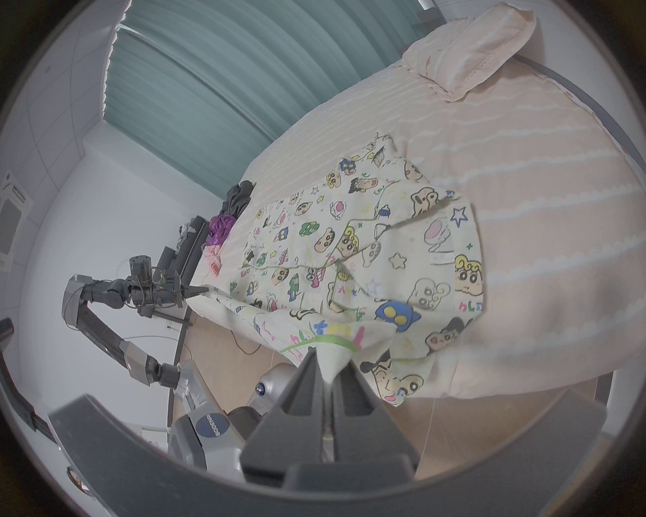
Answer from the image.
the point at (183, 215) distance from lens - 2.234 m
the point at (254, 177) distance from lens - 1.078 m
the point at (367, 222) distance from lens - 0.262 m
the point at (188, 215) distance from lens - 2.275 m
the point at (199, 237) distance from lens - 2.286 m
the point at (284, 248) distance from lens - 0.415 m
